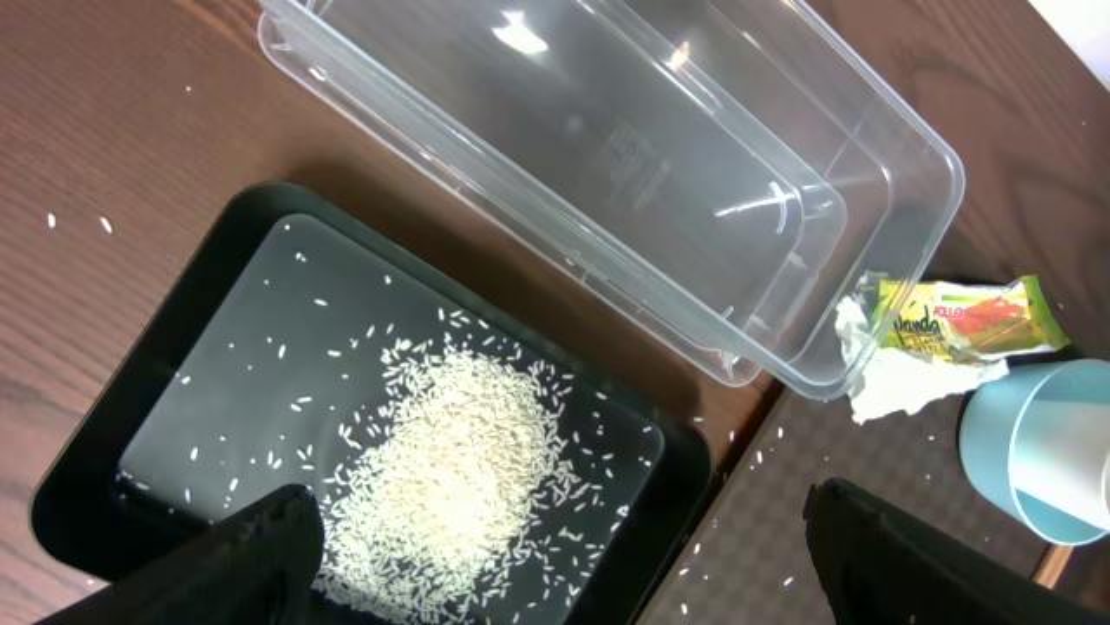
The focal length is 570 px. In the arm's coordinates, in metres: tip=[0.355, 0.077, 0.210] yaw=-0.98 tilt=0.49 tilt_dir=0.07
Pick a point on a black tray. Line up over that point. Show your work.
Black tray: at (156, 433)
Where the gripper would land: (452, 362)
Offset right in the image ~ -0.142 m
Offset up in the image ~ -0.032 m
Image right, in the arm's axes = (cos(yaw), sin(yaw)) = (cos(-0.98), sin(-0.98)) = (0.557, -0.830)
Image up, in the arm's axes = (-sin(yaw), cos(yaw)) = (0.830, 0.557)
Move = offset right * image right + offset up * image up = -0.142 * (0.557, -0.830) + (-0.032) * (0.830, 0.557) = (-0.106, 0.100) m
Target = tip + move = (0.355, 0.077) + (-0.106, 0.100) = (0.249, 0.177) m
Length of the move = sqrt((-0.106)**2 + 0.100**2) = 0.146 m
Lined up before the move (within 0.02 m)? 0.146 >= 0.02, so no
